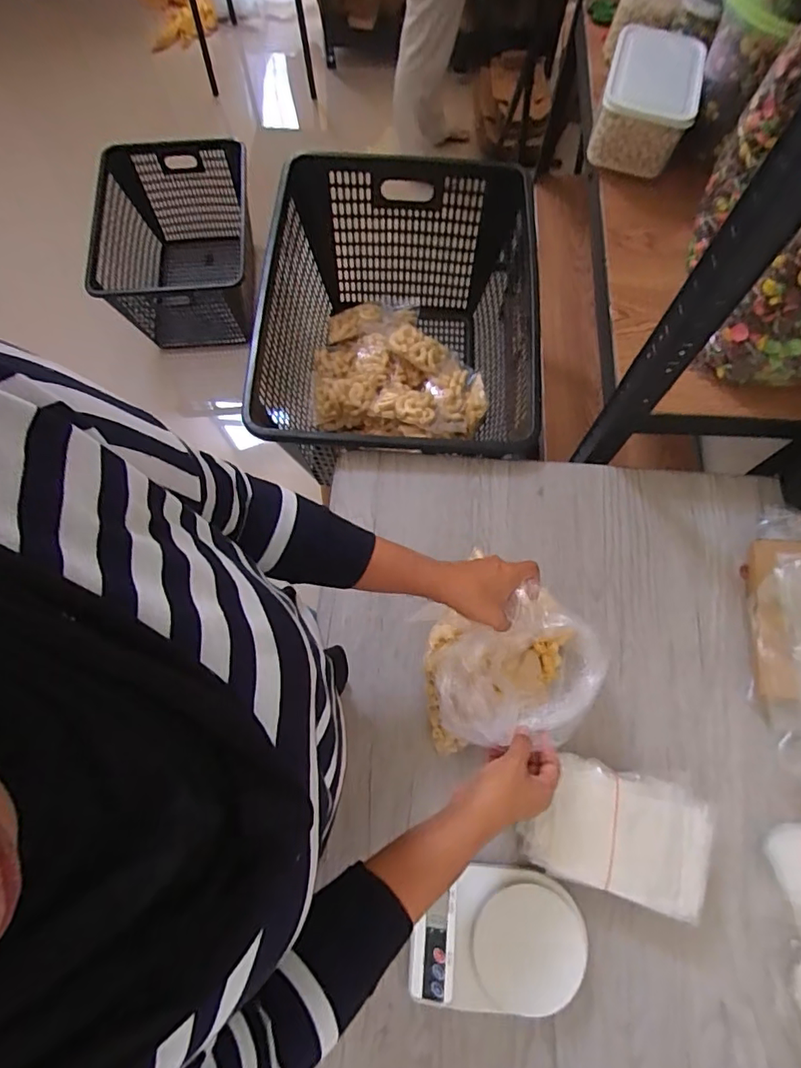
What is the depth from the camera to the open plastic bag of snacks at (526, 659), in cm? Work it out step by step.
Edge pixels: (424, 669), (607, 669)
Actual size across the view ≈ 21.2 cm
Size in the image = 607 - 424 = 183 px
Focal length ≈ 530 px
Distance from the camera = focal length · actual size / size in the image = 530 · 21.2 / 183 = 61.4 cm
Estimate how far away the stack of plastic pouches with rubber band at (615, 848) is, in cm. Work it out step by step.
Edge pixels: (518, 827), (705, 893)
Actual size across the view ≈ 21.9 cm
Size in the image = √((705 - 518)² + (893 - 827)²) = 198 px
Distance from the camera = focal length · actual size / size in the image = 530 · 21.9 / 198 = 58.6 cm
